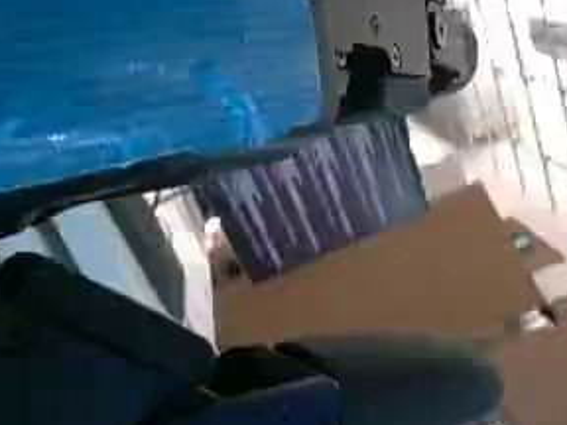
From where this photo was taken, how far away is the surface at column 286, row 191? about 1339 millimeters
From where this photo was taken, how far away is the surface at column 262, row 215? about 1350 millimeters
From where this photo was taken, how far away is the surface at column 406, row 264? about 4218 millimeters
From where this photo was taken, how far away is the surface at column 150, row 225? about 1261 millimeters
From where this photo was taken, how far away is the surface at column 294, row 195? about 1345 millimeters
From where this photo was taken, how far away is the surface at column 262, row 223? about 1359 millimeters
